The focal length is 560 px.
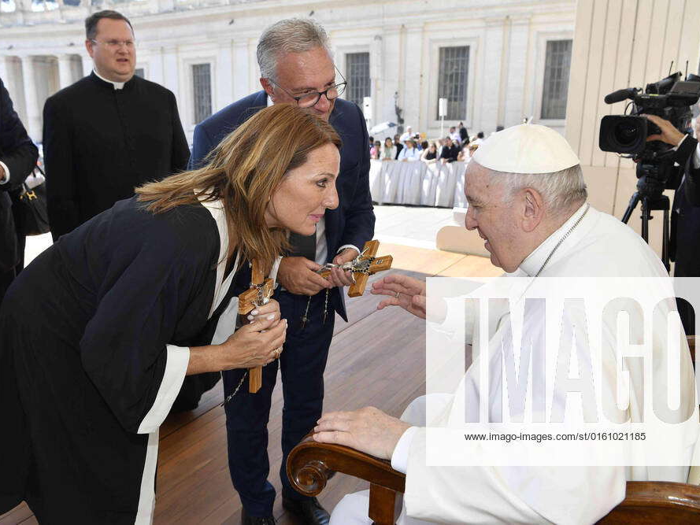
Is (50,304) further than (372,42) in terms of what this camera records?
No

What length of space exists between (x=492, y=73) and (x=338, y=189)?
944 inches

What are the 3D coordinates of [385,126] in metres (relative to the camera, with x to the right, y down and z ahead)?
(1.28, -4.93, 20.26)

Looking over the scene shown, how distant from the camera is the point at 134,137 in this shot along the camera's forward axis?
9.49ft

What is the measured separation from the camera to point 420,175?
11468 millimetres

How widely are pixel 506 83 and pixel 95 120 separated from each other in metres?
23.4

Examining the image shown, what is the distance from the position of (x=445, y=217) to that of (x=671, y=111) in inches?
284

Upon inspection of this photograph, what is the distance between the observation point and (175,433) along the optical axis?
8.93ft

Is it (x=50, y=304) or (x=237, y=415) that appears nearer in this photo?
(x=50, y=304)

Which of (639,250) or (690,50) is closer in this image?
(639,250)

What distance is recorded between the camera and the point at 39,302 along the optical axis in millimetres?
1359

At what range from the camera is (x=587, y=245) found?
1301mm

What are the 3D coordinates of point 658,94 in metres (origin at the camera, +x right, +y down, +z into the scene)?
(1.63, -0.88, 2.96)

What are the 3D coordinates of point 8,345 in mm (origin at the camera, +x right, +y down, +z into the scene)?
(-862, 210, 1406)

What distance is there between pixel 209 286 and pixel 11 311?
516mm

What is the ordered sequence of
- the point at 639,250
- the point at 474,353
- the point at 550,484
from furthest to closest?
the point at 474,353
the point at 639,250
the point at 550,484

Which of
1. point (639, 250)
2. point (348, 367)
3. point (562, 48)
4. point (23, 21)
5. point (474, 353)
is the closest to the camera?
point (639, 250)

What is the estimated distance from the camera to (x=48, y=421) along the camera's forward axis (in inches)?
54.9

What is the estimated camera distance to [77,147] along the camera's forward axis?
2.77 meters

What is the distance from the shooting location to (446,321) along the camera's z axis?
182 centimetres

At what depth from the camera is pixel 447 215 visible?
10423 millimetres

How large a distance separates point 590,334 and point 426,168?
1056 centimetres

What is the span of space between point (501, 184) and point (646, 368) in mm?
512
